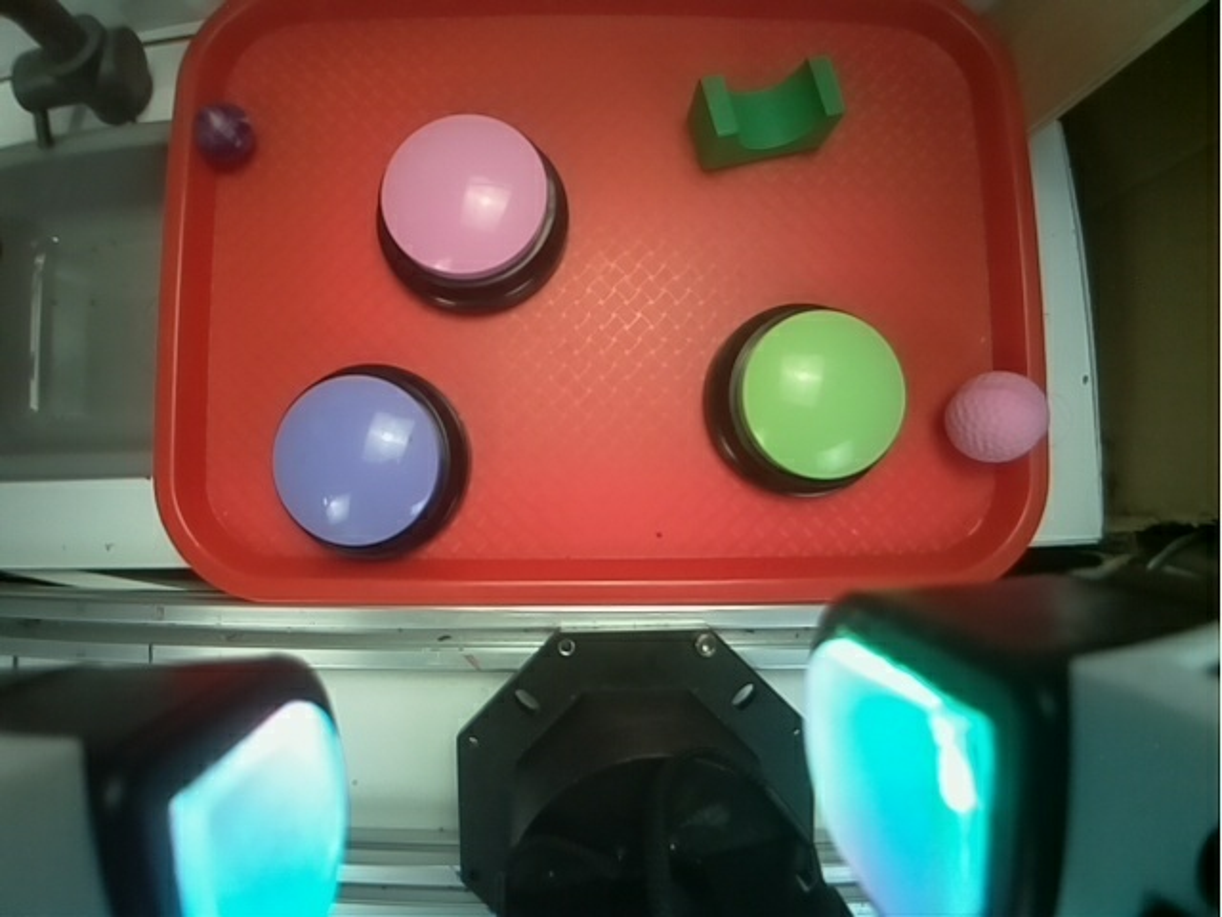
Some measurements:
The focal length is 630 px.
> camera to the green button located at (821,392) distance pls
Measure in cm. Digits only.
26.6
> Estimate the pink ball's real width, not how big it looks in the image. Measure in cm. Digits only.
4.2
